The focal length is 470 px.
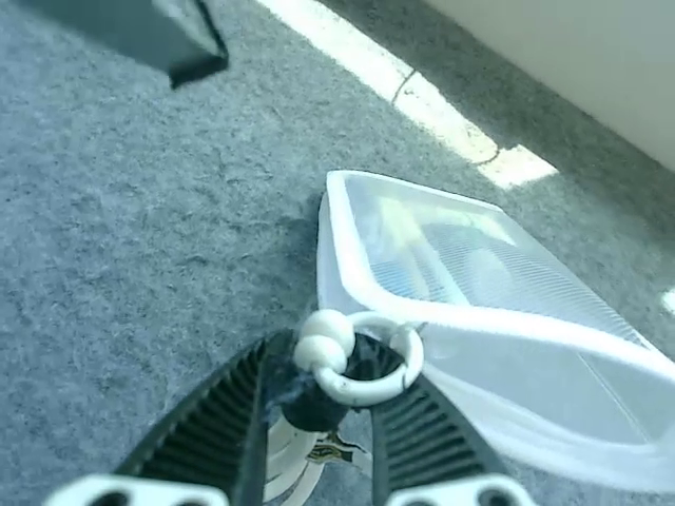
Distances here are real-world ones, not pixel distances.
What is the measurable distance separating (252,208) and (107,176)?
8.4 cm

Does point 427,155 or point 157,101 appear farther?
point 427,155

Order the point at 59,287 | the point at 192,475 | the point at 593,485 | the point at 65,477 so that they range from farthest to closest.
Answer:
the point at 593,485
the point at 59,287
the point at 65,477
the point at 192,475

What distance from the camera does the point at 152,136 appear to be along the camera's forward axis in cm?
29.9

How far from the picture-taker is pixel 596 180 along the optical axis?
405mm

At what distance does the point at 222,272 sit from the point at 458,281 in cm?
13.9

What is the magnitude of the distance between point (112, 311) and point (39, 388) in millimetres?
45

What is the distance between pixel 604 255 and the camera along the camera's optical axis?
362 millimetres

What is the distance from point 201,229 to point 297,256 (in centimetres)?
5.8

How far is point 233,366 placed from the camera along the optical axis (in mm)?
104

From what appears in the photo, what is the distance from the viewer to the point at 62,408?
213 mm

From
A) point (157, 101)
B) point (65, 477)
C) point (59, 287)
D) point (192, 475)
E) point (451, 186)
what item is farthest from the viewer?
point (451, 186)

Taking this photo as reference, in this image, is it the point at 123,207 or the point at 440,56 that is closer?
the point at 123,207

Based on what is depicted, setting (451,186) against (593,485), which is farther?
(451,186)

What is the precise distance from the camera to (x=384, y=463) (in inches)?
3.37

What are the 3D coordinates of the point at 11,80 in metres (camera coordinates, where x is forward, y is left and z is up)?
(0.291, 0.208, 0.106)

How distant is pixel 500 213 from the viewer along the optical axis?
1.143 ft

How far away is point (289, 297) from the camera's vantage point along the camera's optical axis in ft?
0.886

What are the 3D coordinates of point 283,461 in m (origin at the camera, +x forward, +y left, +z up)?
(0.129, 0.018, -0.056)

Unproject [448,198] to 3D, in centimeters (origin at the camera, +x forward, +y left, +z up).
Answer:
(33.6, -7.0, 3.9)

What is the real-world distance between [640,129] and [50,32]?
48.4 cm

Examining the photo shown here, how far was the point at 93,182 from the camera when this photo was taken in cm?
27.1

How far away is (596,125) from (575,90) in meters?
0.039
